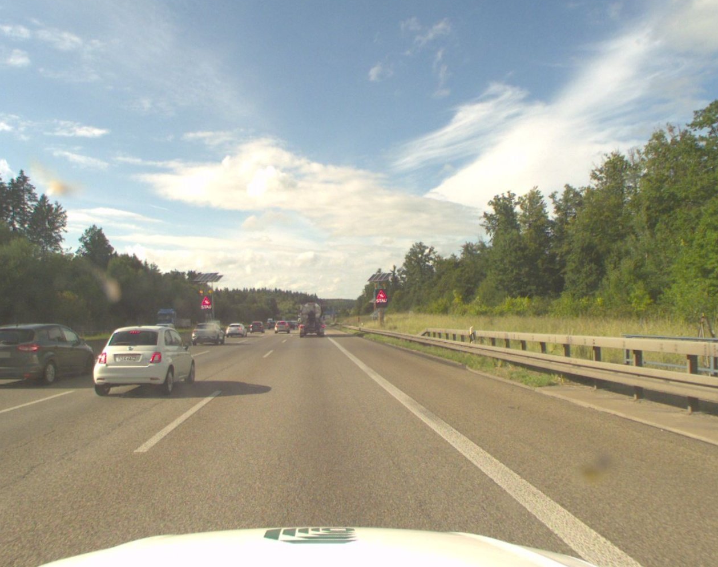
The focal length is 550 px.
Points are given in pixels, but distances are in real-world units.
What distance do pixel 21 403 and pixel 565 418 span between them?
1028cm

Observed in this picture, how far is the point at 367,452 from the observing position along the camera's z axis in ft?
21.2

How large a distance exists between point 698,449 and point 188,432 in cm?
642

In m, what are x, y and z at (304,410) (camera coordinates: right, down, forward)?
(-1.02, 2.25, 9.64)

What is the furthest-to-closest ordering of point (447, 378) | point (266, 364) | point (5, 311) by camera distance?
point (5, 311) → point (266, 364) → point (447, 378)

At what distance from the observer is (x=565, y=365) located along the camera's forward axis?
466 inches

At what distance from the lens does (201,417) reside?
29.6 feet

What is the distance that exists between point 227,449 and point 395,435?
230 centimetres

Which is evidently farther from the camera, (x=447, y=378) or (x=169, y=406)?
(x=447, y=378)

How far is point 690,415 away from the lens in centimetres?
845

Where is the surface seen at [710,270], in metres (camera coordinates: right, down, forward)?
(33.68, -1.07, 58.03)

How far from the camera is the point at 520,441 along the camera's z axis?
23.4 feet

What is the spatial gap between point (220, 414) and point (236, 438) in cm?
214

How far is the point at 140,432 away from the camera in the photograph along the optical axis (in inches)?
299

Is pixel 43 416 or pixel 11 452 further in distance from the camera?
pixel 43 416

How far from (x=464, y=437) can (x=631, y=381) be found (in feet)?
11.8

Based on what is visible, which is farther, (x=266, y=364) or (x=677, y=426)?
(x=266, y=364)

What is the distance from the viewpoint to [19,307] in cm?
5555

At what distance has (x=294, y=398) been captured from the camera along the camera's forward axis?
11.3 metres

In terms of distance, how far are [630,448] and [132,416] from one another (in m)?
7.47

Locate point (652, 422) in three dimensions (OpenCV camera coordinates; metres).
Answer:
(4.05, 1.96, 8.13)

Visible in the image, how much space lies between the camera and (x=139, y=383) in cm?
1016

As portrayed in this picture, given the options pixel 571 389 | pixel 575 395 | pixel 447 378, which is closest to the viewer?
pixel 575 395
